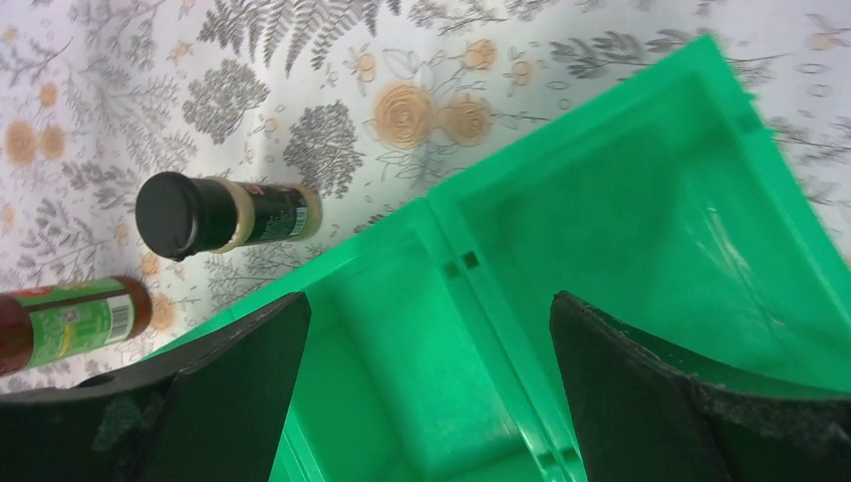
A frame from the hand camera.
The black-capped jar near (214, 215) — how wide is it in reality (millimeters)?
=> Probably around 37 mm.
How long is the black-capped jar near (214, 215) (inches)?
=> That's around 4.1 in.
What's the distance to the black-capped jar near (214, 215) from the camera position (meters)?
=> Somewhere near 0.202 m.
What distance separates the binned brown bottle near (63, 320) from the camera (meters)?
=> About 0.283 m from the camera.
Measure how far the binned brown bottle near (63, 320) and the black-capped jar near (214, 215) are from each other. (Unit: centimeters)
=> Roughly 17.4 cm in a straight line.
